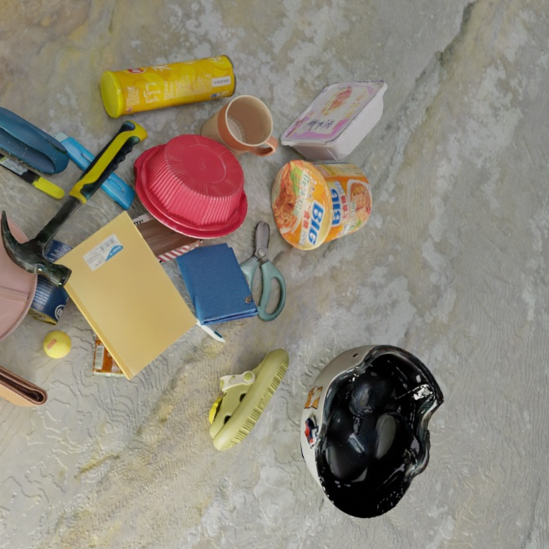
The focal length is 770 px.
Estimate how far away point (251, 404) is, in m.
1.19
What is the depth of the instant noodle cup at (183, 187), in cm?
118.7
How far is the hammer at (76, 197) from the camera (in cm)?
111.7
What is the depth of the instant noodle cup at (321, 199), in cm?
128.9
